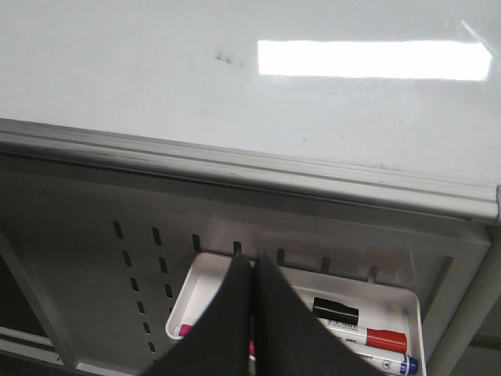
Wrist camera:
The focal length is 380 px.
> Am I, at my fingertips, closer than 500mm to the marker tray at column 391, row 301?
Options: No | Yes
Yes
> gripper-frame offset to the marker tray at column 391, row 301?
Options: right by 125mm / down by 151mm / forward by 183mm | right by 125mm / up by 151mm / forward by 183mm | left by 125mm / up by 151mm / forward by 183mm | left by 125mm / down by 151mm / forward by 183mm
right by 125mm / down by 151mm / forward by 183mm
